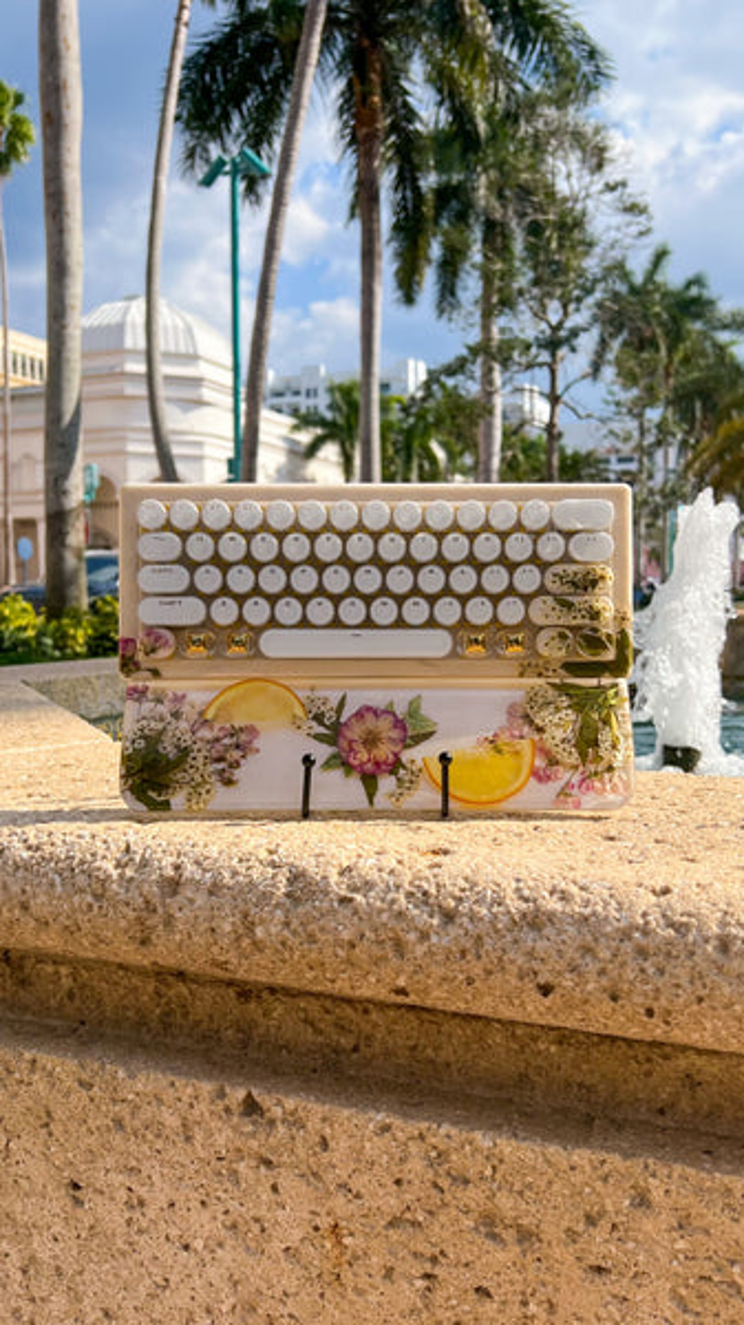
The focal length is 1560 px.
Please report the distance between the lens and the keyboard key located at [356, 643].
Somewhere near 37.3 in.
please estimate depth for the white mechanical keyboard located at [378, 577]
Roughly 37.7 in.
